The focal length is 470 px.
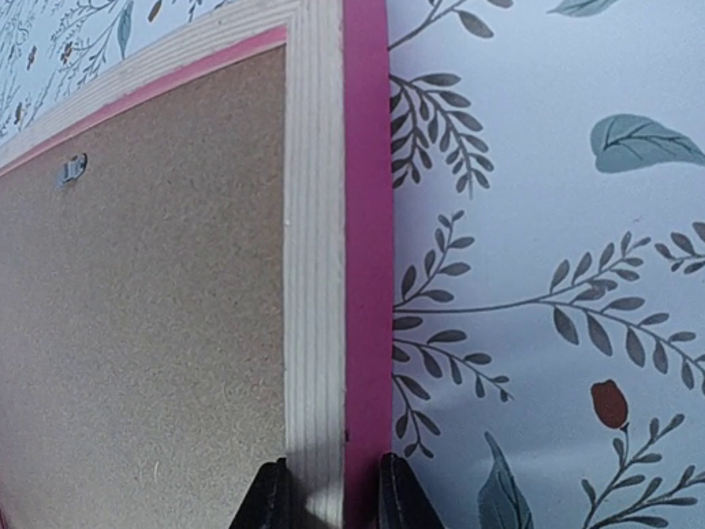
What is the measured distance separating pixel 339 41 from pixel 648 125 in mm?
62

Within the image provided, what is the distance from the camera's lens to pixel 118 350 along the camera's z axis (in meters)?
0.139

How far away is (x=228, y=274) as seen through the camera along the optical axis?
0.112 m

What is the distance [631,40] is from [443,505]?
104 mm

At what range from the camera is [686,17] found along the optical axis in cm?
6.6

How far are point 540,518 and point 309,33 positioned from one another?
11.2cm

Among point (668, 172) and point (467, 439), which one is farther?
point (467, 439)

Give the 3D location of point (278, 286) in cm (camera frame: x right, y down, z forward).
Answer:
(-1.7, 0.5, 10.4)

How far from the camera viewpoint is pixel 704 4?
0.063m

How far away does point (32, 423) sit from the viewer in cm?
19.1

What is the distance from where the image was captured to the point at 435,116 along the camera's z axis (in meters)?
0.095

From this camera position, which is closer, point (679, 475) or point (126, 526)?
point (679, 475)

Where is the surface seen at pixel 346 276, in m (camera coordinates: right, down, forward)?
(-0.001, 0.002, 0.085)

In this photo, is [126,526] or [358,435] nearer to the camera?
[358,435]

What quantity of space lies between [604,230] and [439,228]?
3.4 cm

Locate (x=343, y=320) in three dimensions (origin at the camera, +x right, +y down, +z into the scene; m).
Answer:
(-0.002, 0.010, 0.085)

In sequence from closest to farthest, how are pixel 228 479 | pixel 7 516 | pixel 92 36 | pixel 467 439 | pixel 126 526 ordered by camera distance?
pixel 467 439, pixel 228 479, pixel 126 526, pixel 92 36, pixel 7 516

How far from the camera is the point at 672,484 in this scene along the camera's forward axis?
68 millimetres

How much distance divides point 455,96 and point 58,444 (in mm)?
211

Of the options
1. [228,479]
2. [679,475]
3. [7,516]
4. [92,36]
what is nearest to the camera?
[679,475]

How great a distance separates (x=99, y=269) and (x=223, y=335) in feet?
0.222

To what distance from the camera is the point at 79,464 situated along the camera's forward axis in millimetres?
161

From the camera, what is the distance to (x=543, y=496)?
0.081 metres
